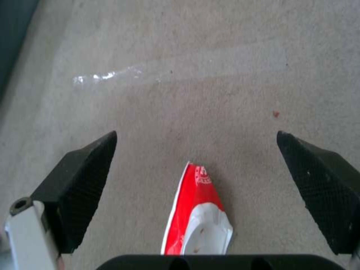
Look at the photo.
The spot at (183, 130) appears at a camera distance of 294 millimetres.
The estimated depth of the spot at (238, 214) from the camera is 228 millimetres.
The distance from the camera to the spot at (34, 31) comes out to 683 millimetres.
